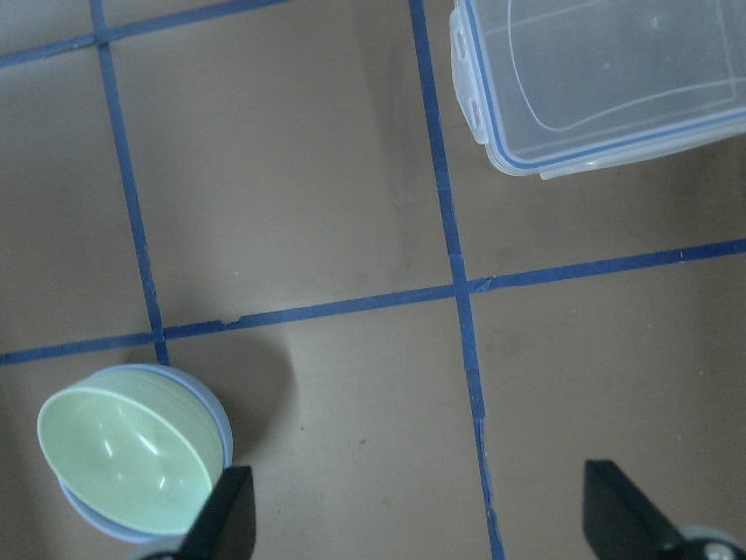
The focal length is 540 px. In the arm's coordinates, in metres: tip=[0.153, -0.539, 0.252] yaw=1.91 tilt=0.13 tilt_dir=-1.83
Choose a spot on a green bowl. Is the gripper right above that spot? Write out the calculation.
Green bowl: pixel (131, 442)
Where the gripper would land: (428, 341)
Gap right in the image ≈ -0.231 m
Gap up in the image ≈ -0.073 m
Image right, in the arm's axes = (cos(yaw), sin(yaw)) = (cos(1.91), sin(1.91)) = (-0.333, 0.943)
Image up, in the arm's axes = (-sin(yaw), cos(yaw)) = (-0.943, -0.333)
Move = gap right × image right + gap up × image up = -0.231 × (-0.333, 0.943) + (-0.073) × (-0.943, -0.333) = (0.146, -0.194) m
Goal = tip + move = (0.153, -0.539) + (0.146, -0.194) = (0.299, -0.733) m
Distance to move = √(0.146² + (-0.194)²) = 0.243 m
Lined up (within 0.02 m)? 0.243 ≥ 0.02, so no
